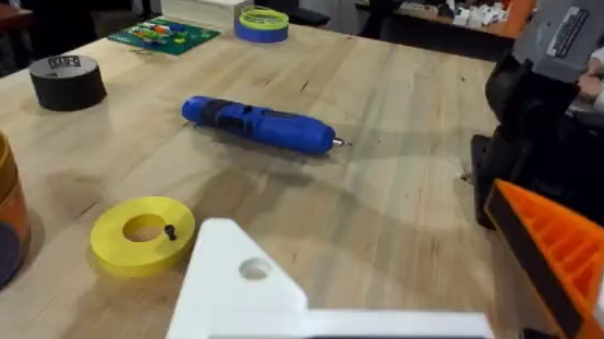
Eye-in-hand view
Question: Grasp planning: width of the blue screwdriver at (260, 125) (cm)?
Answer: 4.4 cm

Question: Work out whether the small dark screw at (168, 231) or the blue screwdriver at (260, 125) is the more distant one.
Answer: the blue screwdriver

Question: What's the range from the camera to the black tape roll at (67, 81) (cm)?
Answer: 52.2 cm

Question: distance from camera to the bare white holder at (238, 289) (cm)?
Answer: 12.4 cm

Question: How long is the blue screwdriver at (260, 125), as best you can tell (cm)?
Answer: 21.5 cm

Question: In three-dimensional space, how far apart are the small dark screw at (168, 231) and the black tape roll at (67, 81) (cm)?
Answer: 31.2 cm

